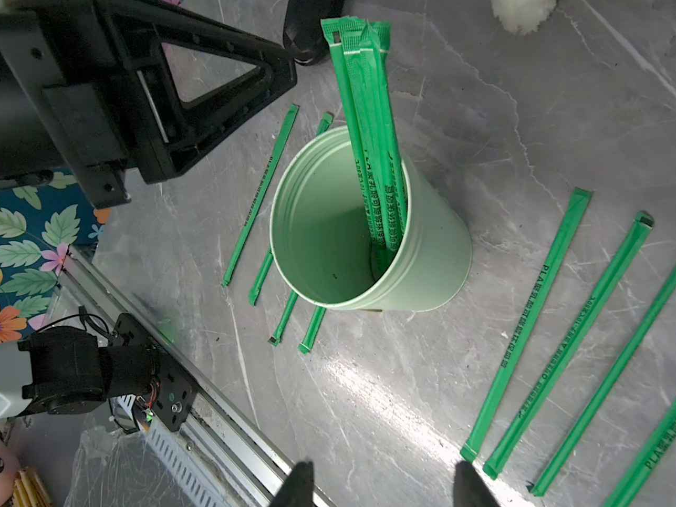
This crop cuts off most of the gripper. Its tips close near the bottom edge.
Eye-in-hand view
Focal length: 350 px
What's the sideways correction so the jaws line up with the straws at (525, 324)? [metres] Count left as positive. -0.128
Project the fingertip-to-straws at (525, 324) vector onto the approach axis: how long is it? [metres] 0.192
